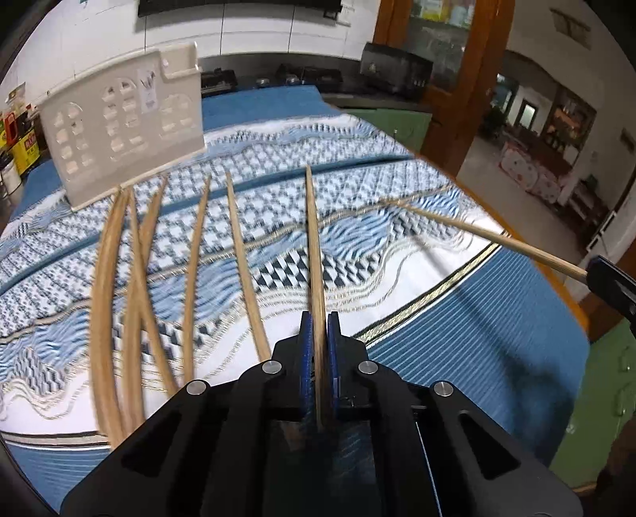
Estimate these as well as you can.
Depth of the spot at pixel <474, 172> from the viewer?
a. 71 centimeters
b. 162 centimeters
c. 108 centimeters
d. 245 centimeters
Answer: d
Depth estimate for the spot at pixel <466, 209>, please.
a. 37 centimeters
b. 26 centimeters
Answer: b
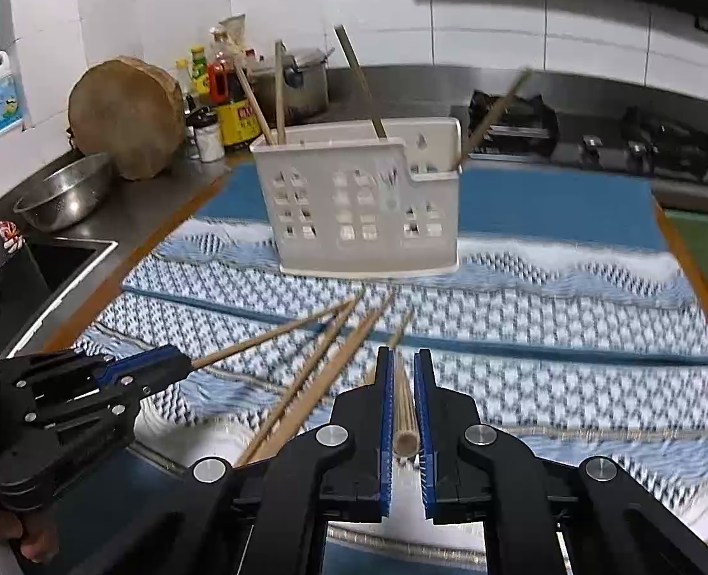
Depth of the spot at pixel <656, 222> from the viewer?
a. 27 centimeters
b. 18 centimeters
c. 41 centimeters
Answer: c
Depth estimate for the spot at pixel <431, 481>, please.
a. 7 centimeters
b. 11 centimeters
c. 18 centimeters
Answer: a
